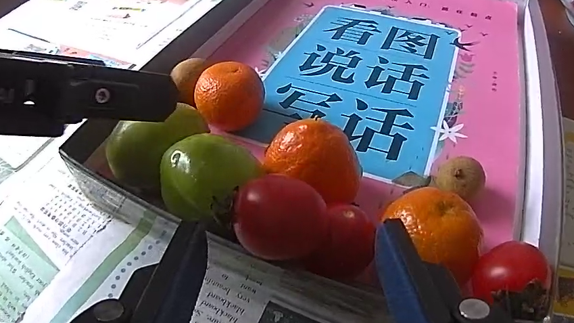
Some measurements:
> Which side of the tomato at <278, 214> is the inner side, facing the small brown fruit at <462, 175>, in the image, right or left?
right
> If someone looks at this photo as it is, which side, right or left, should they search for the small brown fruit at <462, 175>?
right
